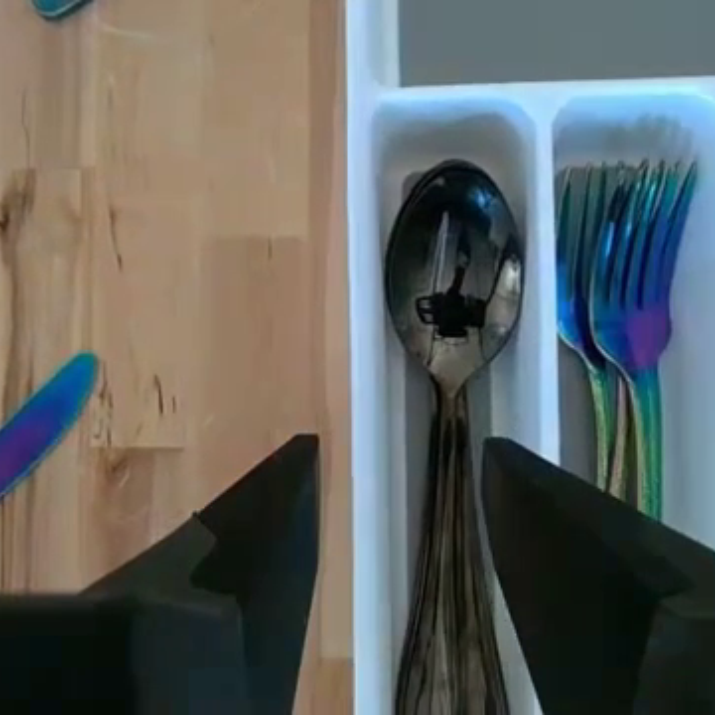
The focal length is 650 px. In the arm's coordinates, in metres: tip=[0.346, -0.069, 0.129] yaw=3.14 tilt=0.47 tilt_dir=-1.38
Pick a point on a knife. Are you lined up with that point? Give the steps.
Knife: pixel (14, 449)
Going straight down, the gripper lands at: (406, 443)
Gap right in the picture: about -0.155 m
Gap up in the picture: about -0.003 m
Picture right, in the arm's axes = (cos(yaw), sin(yaw)) = (cos(3.14), sin(3.14)) = (-1.000, 0.002)
Picture up, in the arm's axes = (-sin(yaw), cos(yaw)) = (-0.002, -1.000)
Move = gap right * picture right + gap up * picture up = -0.155 * (-1.000, 0.002) + (-0.003) * (-0.002, -1.000) = (0.155, 0.003) m
Target = tip + move = (0.346, -0.069) + (0.155, 0.003) = (0.501, -0.066) m
Distance to move = sqrt(0.155^2 + 0.003^2) = 0.155 m
Lined up (within 0.02 m)? 0.155 >= 0.02, so no
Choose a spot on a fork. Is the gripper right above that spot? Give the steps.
Fork: pixel (640, 231)
Going straight down, the gripper lands at: (406, 443)
Gap right in the picture: about 0.083 m
Gap up in the picture: about 0.074 m
Picture right, in the arm's axes = (cos(yaw), sin(yaw)) = (cos(3.14), sin(3.14)) = (-1.000, 0.002)
Picture up, in the arm's axes = (-sin(yaw), cos(yaw)) = (-0.002, -1.000)
Move = gap right * picture right + gap up * picture up = 0.083 * (-1.000, 0.002) + 0.074 * (-0.002, -1.000) = (-0.083, -0.074) m
Target = tip + move = (0.346, -0.069) + (-0.083, -0.074) = (0.263, -0.143) m
Distance to move = sqrt((-0.083)^2 + (-0.074)^2) = 0.111 m
Lined up (within 0.02 m)? 0.111 >= 0.02, so no
